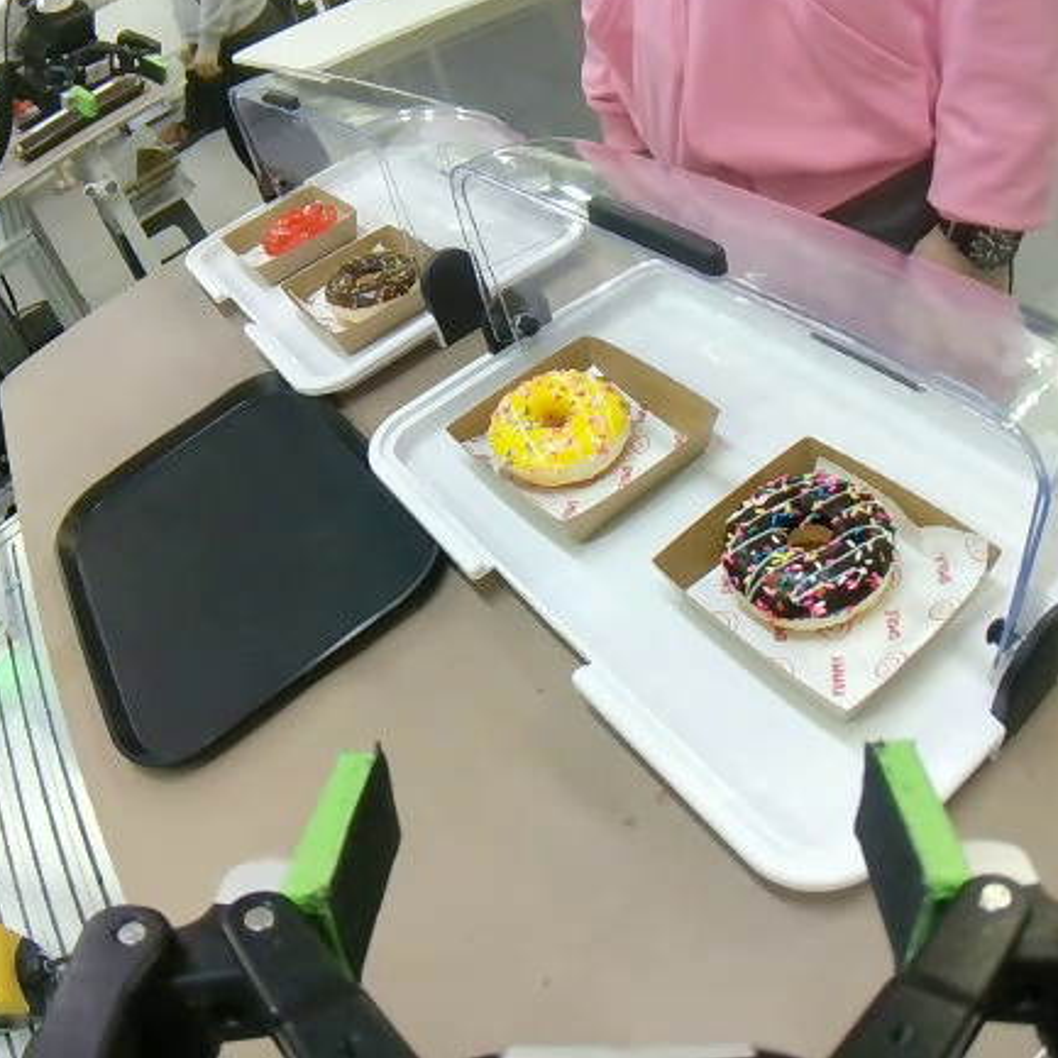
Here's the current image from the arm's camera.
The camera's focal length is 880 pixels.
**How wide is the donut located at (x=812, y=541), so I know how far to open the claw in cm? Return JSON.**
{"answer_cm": 9.0}

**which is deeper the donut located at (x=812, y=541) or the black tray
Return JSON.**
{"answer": "black tray"}

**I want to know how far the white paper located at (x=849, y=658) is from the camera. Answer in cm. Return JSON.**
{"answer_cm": 43.2}

